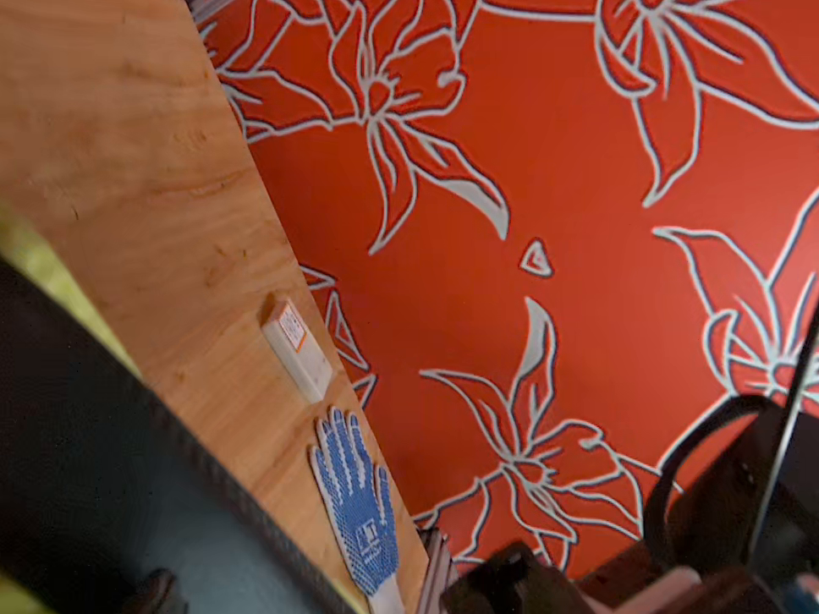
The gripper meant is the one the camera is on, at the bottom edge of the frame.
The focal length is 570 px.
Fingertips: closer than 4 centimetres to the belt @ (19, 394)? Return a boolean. False
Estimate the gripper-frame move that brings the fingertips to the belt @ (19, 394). Left: 5.4 centimetres, up: 2.8 centimetres, forward: 1.4 centimetres
